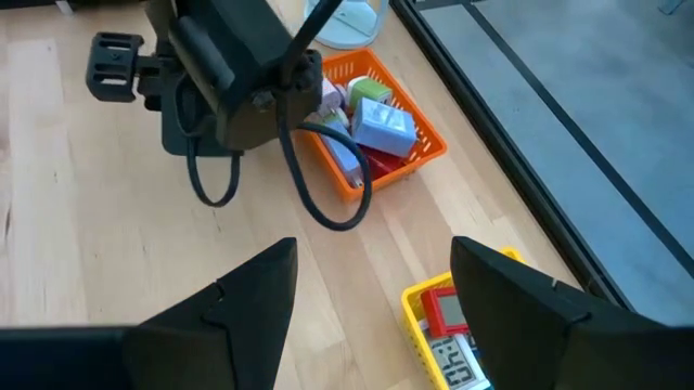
The yellow bin at 450,324 sideways from the fingers: how far, in inches? Roughly is fine.
Right: 3 inches
What forward advance puts the fingertips level with the yellow bin at 450,324, in inches? Roughly is fine.
About 5 inches
